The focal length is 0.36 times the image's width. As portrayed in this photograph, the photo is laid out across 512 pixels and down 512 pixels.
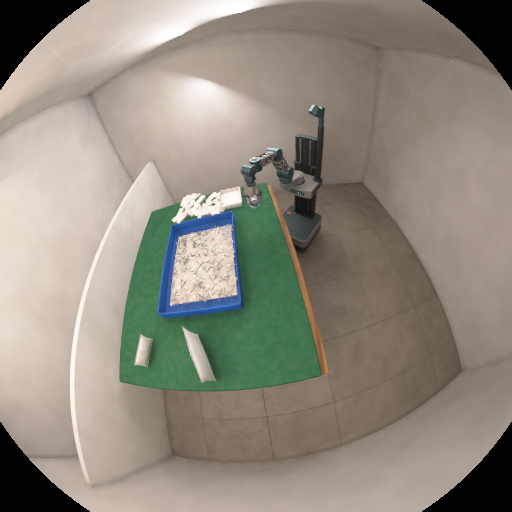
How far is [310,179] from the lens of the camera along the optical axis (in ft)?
5.108

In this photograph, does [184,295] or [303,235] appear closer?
[184,295]

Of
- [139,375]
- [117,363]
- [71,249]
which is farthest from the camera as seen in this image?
[71,249]

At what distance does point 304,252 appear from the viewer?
2.049 meters

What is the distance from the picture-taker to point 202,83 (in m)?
1.371

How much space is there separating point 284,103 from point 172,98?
1.364m

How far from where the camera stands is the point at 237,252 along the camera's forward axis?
1.241m

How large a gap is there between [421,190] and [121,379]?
3.427 meters

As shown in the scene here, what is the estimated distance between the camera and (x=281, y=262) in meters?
1.187

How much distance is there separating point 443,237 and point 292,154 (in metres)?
2.283

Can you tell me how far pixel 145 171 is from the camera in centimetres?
186.7

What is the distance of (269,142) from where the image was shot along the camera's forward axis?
2.152 m

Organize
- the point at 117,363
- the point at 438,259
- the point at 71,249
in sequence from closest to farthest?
1. the point at 117,363
2. the point at 71,249
3. the point at 438,259

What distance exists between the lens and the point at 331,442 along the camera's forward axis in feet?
2.963

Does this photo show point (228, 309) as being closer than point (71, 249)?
Yes

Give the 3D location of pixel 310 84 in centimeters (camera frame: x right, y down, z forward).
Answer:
(67.0, -210.8, 148.4)

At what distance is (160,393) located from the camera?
4.219ft

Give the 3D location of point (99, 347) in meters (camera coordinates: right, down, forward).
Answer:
(-1.097, 0.641, 0.839)

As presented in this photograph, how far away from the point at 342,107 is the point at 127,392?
12.726 ft

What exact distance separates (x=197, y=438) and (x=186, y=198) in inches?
95.13

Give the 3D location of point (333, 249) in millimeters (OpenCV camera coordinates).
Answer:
(927, -78, 2063)

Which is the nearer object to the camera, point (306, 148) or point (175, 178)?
point (306, 148)

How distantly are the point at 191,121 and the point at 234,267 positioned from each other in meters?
1.937
